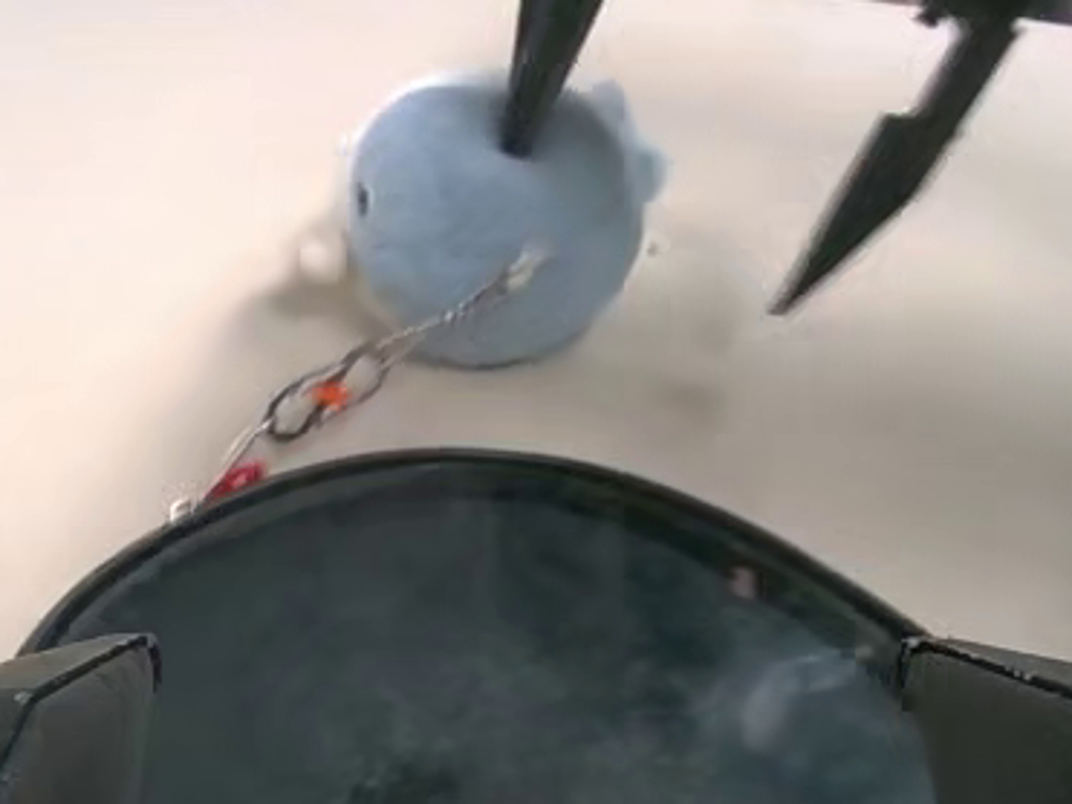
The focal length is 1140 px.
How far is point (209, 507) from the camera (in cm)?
22.9
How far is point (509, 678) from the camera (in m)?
0.22
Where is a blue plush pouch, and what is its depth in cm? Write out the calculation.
Pixel: (495, 209)
Edges: (346, 212), (643, 235)
Apparent span = sqrt((643 - 346)^2 + (235 - 212)^2) = 298 px
True span ≈ 7.7 cm
Distance = focal length * true span / apparent span = 1140 * 7.7 / 298 = 29.5 cm
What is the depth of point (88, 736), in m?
0.09
